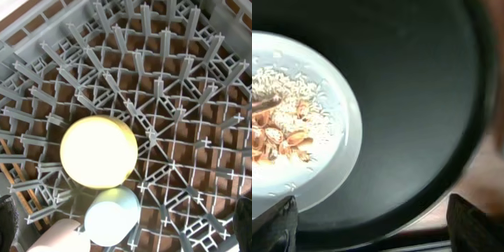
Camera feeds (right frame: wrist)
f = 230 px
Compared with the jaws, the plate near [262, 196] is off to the left.
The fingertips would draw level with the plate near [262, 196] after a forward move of 11.9 cm.
